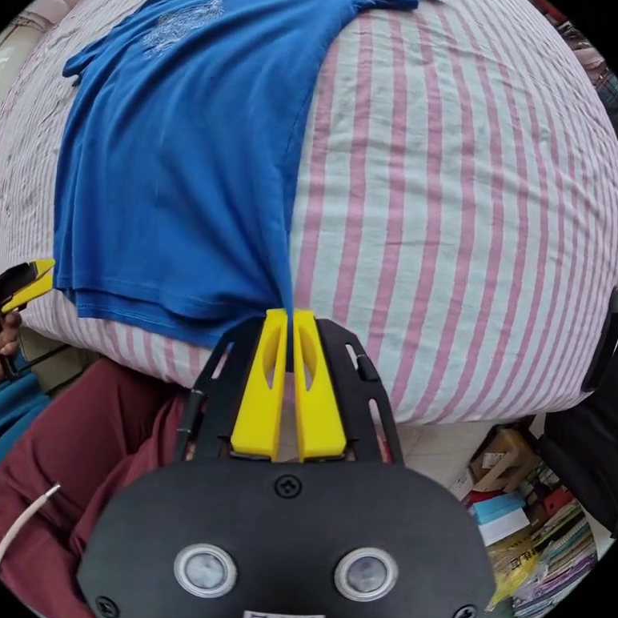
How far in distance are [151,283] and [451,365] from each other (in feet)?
1.149

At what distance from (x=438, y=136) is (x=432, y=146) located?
0.050 feet

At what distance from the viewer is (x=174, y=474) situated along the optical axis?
40mm

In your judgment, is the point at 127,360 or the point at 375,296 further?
the point at 127,360

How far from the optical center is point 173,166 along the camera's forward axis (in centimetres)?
18.8

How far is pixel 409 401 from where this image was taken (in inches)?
9.03

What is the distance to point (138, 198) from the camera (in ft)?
0.663

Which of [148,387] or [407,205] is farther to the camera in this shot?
[148,387]

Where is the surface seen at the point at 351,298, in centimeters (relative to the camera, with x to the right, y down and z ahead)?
(4.1, -1.0, 21.4)

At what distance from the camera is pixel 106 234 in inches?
8.28

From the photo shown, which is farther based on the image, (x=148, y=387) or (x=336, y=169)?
(x=148, y=387)

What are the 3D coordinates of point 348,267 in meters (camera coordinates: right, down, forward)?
(0.038, -0.039, 0.209)

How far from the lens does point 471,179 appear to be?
0.178 meters

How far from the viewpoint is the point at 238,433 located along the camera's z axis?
5.9 cm

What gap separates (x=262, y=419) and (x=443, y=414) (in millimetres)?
268

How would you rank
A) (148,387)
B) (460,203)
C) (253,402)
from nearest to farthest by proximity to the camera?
(253,402) → (460,203) → (148,387)

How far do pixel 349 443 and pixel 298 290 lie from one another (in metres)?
0.165

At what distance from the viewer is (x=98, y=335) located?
0.261 meters

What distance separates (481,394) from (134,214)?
47.8 cm

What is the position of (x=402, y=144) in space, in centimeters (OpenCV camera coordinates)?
(9.7, -16.4, 18.0)

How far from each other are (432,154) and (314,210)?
140 millimetres

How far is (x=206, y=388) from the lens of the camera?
7.1cm

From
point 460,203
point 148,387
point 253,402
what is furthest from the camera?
point 148,387
